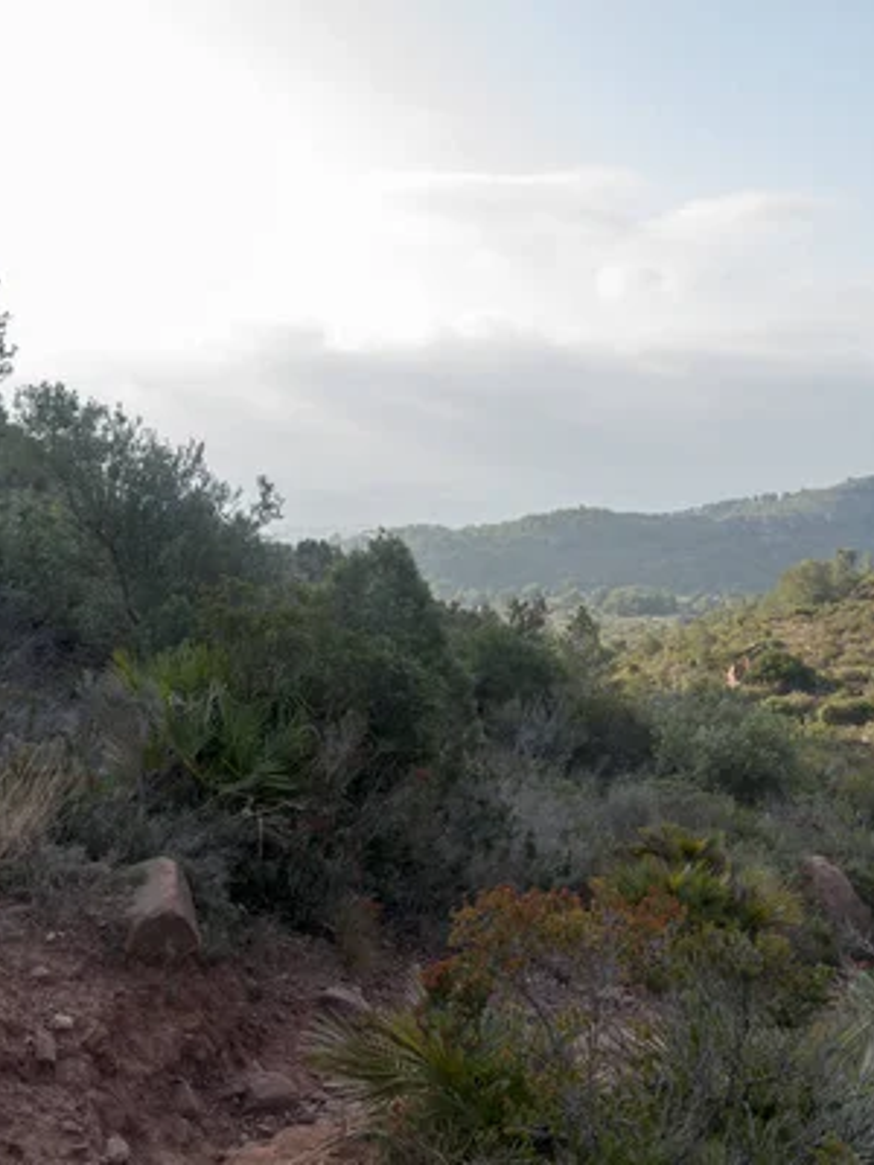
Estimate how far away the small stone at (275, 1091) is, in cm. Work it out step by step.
Opposite edges: (242, 1094), (302, 1094)
Real size ≈ 26.8 cm
Size in pixels = 302 − 242 = 60 px
Focal length ≈ 990 px
Depth = focal length × real size ÷ size in pixels = 990 × 26.8 ÷ 60 = 442.2 cm
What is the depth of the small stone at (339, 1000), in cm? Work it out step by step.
Opposite edges: (317, 992), (369, 1009)
Real size ≈ 28.8 cm
Size in pixels = √((369 − 317)² + (1009 − 992)²) = 55 px
Depth = focal length × real size ÷ size in pixels = 990 × 28.8 ÷ 55 = 518.4 cm
